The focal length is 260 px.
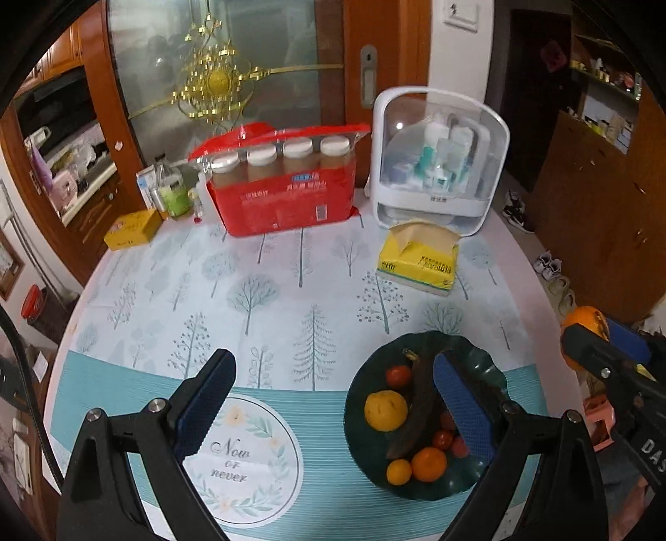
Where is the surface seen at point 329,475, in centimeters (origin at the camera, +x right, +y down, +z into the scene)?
(-0.2, 24.5, 25.6)

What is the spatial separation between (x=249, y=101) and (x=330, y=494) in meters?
0.766

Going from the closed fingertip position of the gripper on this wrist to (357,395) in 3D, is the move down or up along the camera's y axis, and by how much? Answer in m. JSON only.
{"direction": "down", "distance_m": 0.109}

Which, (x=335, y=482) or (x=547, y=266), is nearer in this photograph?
(x=335, y=482)

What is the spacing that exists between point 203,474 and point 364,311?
358mm

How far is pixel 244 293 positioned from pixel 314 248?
0.162 meters

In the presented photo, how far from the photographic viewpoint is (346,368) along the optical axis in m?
0.352

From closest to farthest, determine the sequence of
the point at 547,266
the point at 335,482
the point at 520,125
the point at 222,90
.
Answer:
the point at 335,482
the point at 222,90
the point at 547,266
the point at 520,125

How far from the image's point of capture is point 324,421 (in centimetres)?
30.5

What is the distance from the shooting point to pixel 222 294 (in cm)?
44.0

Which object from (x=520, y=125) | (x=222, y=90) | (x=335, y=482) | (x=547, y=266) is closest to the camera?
(x=335, y=482)

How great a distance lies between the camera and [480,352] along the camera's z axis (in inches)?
12.75

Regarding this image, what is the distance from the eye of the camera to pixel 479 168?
1.295 ft

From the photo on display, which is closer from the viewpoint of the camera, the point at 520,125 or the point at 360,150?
the point at 360,150

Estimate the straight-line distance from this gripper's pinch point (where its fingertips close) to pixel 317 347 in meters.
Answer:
0.252

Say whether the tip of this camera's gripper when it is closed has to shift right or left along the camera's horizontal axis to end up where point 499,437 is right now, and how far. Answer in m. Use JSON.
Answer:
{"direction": "right", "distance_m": 0.052}

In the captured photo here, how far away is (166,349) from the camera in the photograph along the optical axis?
369 mm

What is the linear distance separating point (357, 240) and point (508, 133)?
0.372m

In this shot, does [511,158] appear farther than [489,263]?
Yes

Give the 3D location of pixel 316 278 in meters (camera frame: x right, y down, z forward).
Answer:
(-0.026, -0.007, 0.457)

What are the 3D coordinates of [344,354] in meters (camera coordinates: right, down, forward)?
(0.019, 0.107, 0.365)

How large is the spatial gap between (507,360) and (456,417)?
357 millimetres

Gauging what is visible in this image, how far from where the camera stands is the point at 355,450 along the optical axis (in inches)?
10.16

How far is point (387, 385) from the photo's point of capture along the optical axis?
0.321 metres

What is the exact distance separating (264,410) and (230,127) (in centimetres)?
62.6

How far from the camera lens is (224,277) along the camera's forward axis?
18.36 inches

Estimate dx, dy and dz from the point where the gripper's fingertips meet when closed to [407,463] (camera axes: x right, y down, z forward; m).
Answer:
(0.089, 0.179, 0.105)
